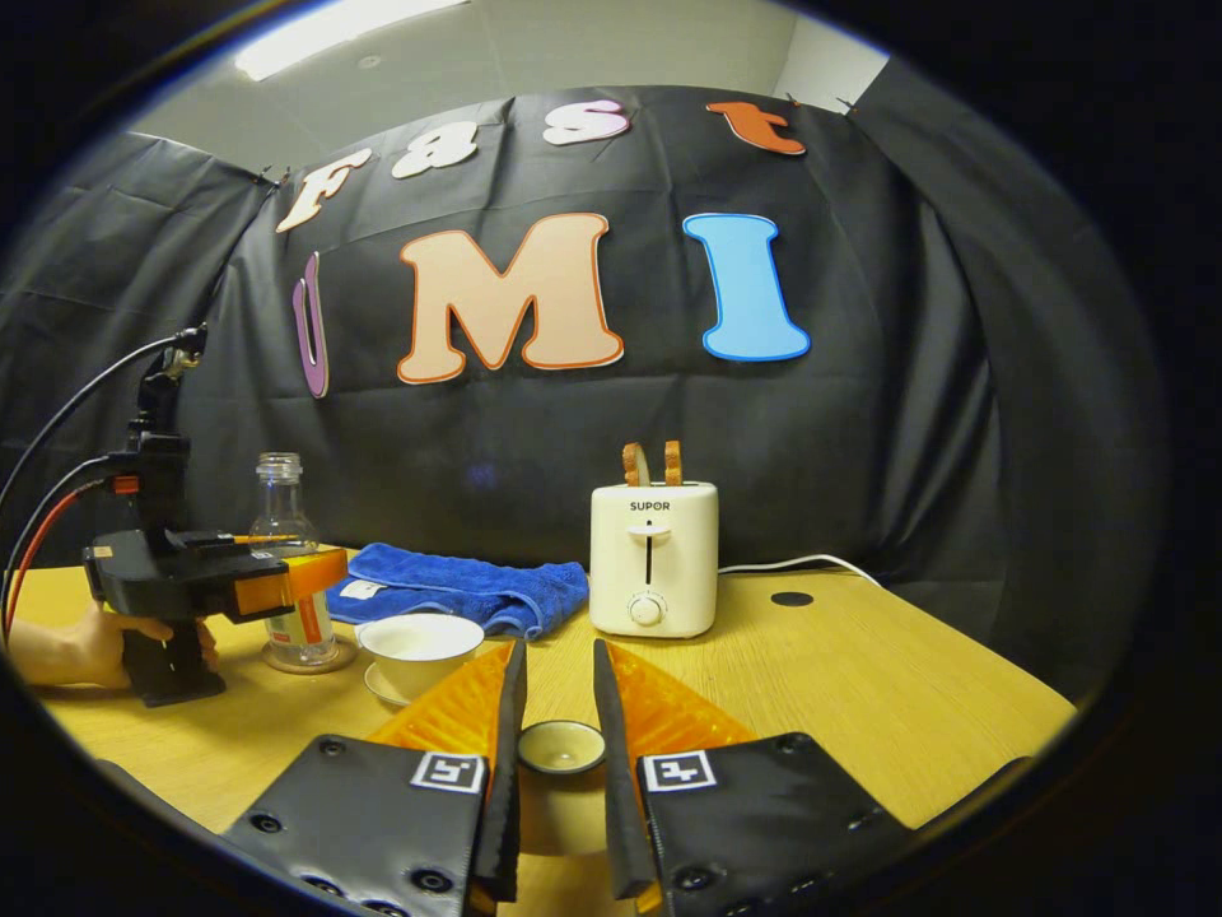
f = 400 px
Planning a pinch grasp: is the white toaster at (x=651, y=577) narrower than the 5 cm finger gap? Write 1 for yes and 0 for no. 0
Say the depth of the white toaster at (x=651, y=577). ~35.8 cm.
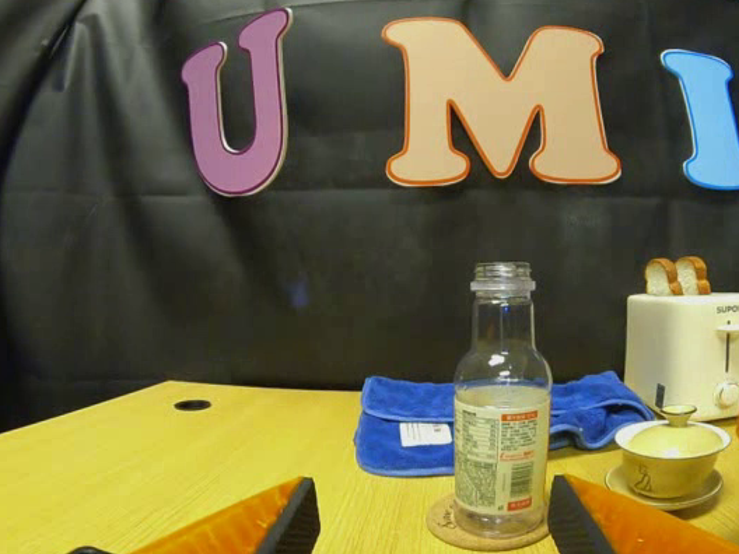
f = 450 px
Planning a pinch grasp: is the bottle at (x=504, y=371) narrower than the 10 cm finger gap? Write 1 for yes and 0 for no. 1
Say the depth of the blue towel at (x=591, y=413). ~39.8 cm.
